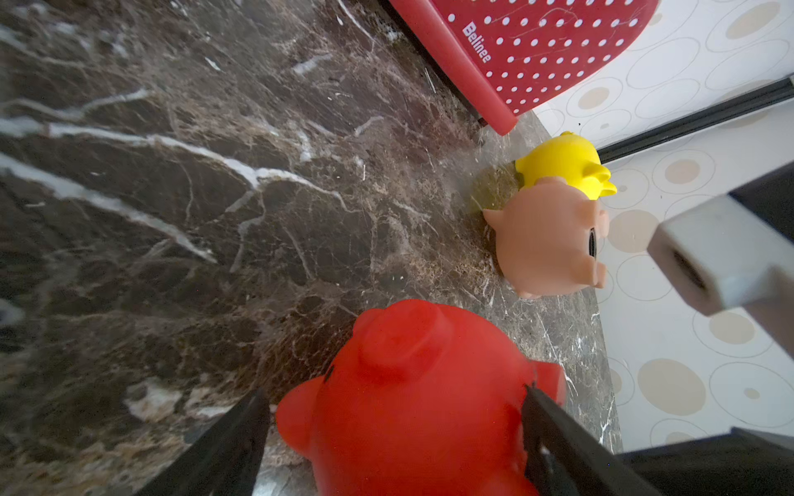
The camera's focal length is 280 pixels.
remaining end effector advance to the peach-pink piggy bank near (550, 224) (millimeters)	187
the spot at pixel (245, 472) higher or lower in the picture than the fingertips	lower
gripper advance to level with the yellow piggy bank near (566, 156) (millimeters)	340
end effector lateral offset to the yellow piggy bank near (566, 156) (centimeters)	right 24.4
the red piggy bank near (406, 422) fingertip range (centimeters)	1.0
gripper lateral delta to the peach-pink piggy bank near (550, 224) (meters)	right 0.152
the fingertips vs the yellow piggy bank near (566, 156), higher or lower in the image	lower
